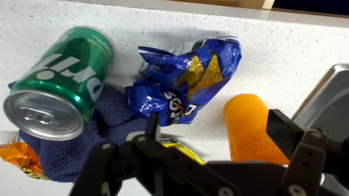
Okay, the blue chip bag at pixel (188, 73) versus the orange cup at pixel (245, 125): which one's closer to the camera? blue chip bag
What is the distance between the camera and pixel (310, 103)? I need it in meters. 0.31
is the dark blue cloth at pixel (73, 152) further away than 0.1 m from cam yes
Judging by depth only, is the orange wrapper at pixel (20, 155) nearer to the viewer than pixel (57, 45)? no
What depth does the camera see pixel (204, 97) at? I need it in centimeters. 22
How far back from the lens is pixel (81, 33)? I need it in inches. 8
